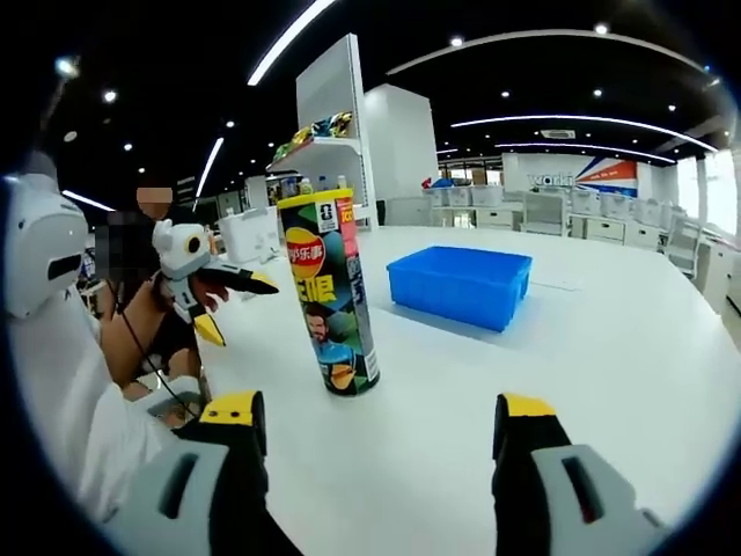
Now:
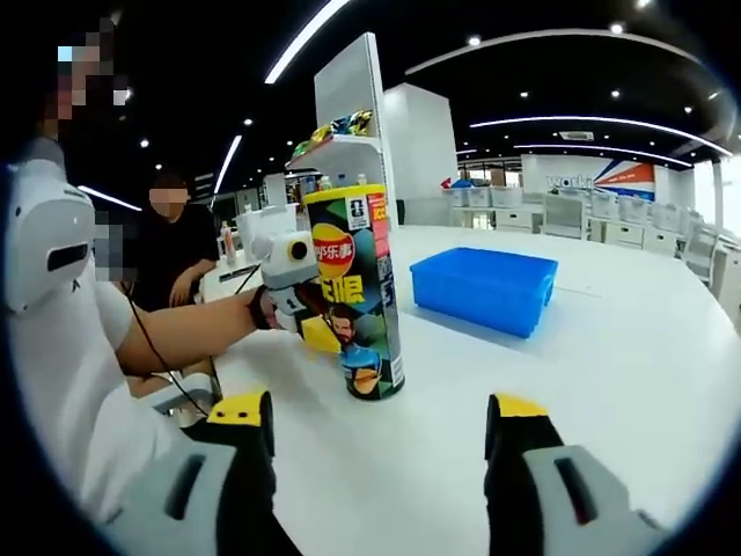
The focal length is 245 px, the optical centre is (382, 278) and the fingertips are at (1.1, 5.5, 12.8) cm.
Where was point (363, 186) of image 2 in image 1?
[337, 190]
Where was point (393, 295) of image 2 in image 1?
[362, 293]
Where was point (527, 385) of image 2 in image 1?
[505, 377]
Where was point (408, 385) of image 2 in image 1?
[383, 379]
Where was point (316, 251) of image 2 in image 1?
[289, 254]
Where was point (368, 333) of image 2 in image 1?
[341, 329]
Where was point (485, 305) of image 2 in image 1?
[459, 300]
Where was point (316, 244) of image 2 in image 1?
[289, 247]
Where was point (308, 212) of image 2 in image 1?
[281, 217]
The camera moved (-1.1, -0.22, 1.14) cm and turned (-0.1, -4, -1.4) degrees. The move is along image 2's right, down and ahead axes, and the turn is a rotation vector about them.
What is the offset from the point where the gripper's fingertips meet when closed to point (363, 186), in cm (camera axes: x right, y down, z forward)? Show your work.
In image 1: (337, 190)
Lens distortion: too large to triangulate
Estimated depth ≈ 16.9 cm
Right of the camera ≈ -1.4 cm
Down from the camera ≈ -6.6 cm
From the fingertips = (right, down, depth) - fingertips = (-1.4, -6.6, 16.9) - (1.1, 5.5, 12.8) = (-2.5, -12.1, 4.1) cm
Between the fingers? no
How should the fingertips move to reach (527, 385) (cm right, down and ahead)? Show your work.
In image 1: (505, 377)
Lens distortion: too large to triangulate
Estimated depth ≈ 21.6 cm
Right of the camera ≈ 15.9 cm
Down from the camera ≈ 11.7 cm
From the fingertips = (right, down, depth) - fingertips = (15.9, 11.7, 21.6) - (1.1, 5.5, 12.8) = (14.8, 6.2, 8.8) cm
Between the fingers? no
